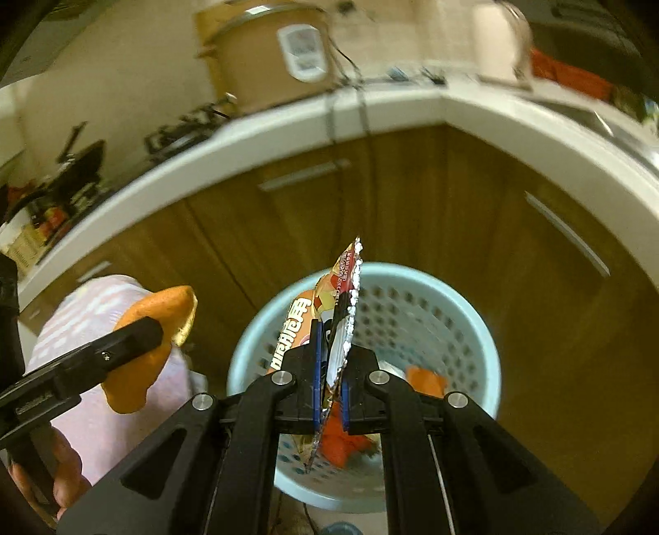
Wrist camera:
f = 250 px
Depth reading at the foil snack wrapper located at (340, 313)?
8.7 centimetres
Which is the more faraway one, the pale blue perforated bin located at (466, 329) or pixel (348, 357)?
the pale blue perforated bin located at (466, 329)
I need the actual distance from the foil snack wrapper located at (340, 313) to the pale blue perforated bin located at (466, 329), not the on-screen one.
20.4 centimetres
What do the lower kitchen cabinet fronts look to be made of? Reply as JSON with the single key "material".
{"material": "wood"}
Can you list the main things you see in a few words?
Gripper, wrapper, bin, orange peel, cabinets, countertop, kettle, stove
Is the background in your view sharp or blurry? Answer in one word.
Blurry
